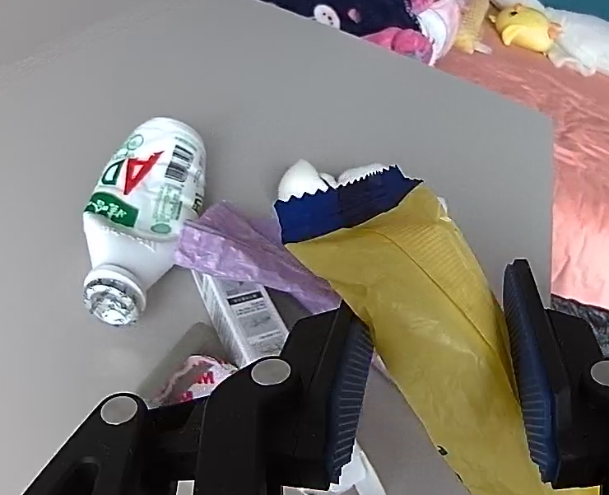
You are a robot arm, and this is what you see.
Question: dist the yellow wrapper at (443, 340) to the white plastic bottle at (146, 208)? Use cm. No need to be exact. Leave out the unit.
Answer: 22

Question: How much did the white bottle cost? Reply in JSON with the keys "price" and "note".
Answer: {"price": null, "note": "The photo doesn't show what the bottle cost, so I can't tell."}

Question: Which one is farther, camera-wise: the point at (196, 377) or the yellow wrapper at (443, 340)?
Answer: point at (196, 377)

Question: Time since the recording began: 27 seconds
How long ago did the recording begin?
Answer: The recording began 27 seconds ago.

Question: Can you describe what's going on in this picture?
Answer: A dark two-fingered gripper is positioned around a yellow wrapper with a dark blue, jagged end. Nearby on a grey surface are a white bottle, a purple wrapper, a small printed box and other packaging. Soft toys and pink fabric can be seen in the background.

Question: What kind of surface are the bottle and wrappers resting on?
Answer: A plain grey tabletop

